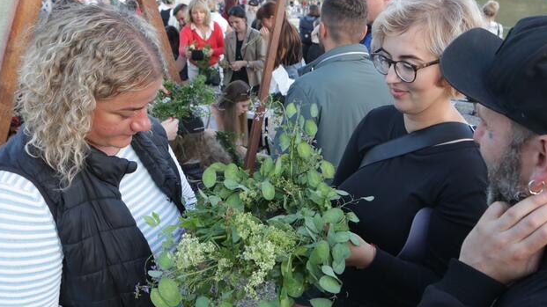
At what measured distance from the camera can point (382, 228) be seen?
1.65 meters

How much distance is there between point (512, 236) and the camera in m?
0.95

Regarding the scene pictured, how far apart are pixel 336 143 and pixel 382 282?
4.90 feet

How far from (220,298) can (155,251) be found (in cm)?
42

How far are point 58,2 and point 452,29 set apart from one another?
1308mm

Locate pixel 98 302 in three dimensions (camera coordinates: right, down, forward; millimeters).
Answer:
(-503, 429, 1429)

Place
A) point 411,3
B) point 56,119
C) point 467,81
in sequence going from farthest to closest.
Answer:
point 411,3 > point 56,119 > point 467,81

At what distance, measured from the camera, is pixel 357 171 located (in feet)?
5.95

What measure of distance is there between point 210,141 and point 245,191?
2823mm

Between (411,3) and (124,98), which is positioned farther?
(411,3)

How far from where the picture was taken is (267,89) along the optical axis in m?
3.96

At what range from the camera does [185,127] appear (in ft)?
13.0

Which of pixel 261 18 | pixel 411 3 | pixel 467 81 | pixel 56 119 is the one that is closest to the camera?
pixel 467 81

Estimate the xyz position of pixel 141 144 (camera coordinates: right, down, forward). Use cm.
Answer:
(-45, -3, 169)

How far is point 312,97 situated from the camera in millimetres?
2936

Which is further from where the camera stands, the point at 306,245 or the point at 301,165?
the point at 301,165

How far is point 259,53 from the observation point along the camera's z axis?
687 centimetres

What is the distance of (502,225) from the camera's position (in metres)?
0.98

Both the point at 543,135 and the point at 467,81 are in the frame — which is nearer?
the point at 543,135

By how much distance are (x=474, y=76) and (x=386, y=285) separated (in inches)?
30.3

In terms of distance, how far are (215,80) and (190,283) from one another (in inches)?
208

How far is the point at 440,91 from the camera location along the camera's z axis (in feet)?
5.69

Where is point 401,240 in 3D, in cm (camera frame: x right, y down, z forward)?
(44, 30, 164)
